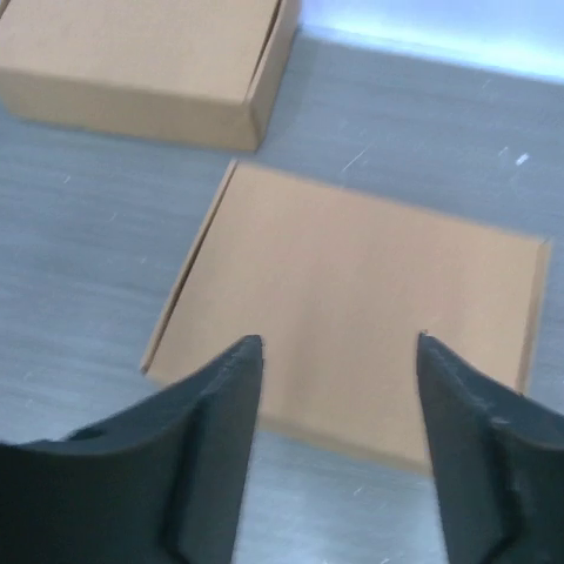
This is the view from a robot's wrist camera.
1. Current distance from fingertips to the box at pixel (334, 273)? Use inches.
7.6 inches.
